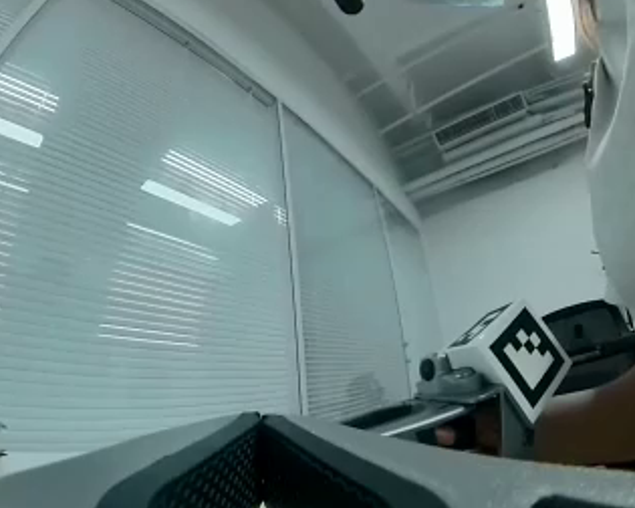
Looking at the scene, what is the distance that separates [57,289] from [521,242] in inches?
135.31

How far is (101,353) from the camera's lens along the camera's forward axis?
1.708ft

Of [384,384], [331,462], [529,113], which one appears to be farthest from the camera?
[529,113]

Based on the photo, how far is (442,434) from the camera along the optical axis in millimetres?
181

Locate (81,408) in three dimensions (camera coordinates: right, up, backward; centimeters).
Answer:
(-45.7, -31.0, -44.9)

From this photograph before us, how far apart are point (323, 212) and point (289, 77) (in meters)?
0.94

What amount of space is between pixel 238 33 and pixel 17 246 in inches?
61.97

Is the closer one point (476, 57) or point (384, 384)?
point (384, 384)

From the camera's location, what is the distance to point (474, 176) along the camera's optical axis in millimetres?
3024

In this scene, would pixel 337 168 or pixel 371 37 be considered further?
pixel 371 37

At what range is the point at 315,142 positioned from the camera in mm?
1733

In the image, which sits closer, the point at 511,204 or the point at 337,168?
the point at 337,168

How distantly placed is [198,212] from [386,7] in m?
2.31

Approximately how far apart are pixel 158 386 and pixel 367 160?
7.511 ft

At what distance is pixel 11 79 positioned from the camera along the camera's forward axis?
1.500 ft

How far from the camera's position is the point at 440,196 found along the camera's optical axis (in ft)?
11.33

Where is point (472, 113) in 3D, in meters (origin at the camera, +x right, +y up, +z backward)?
(1.472, 1.293, -2.620)

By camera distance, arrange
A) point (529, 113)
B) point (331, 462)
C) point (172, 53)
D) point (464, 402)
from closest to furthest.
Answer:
1. point (331, 462)
2. point (464, 402)
3. point (172, 53)
4. point (529, 113)

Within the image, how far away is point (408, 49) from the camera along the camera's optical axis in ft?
7.77

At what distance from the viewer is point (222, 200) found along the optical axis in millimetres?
968

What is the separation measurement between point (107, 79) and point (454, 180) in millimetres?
3151

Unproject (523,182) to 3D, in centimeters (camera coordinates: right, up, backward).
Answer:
(218.1, 74.8, -295.3)

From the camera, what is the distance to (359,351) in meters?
1.40
